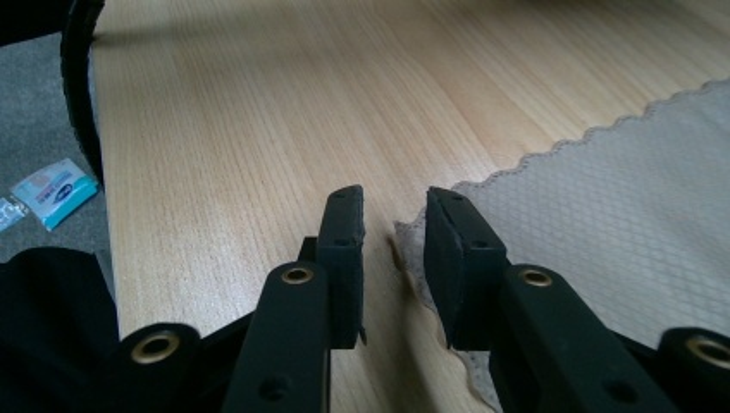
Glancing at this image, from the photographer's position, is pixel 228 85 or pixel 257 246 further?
pixel 228 85

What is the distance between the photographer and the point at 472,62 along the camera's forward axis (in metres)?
0.155

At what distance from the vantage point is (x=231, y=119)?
0.144 m

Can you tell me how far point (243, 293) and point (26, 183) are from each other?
3.114ft

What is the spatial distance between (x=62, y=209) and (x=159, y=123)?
80.8 centimetres

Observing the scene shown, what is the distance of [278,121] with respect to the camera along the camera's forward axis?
14.3 centimetres

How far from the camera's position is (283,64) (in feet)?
0.520

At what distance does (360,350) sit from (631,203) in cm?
9.7

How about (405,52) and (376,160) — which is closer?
(376,160)

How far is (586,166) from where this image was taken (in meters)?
0.127

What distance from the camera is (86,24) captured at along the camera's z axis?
0.524 feet

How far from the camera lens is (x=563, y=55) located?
0.509 ft

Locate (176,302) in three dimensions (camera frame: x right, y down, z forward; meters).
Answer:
(-0.055, 0.028, 0.109)

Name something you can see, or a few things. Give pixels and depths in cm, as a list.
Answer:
- cloth [620,214]: 11.8 cm

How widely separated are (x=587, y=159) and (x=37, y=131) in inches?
44.68

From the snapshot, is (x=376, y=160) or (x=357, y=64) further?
(x=357, y=64)

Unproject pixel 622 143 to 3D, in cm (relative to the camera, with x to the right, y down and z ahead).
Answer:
(9.2, -2.2, 13.2)

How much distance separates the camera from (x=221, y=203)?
0.411ft
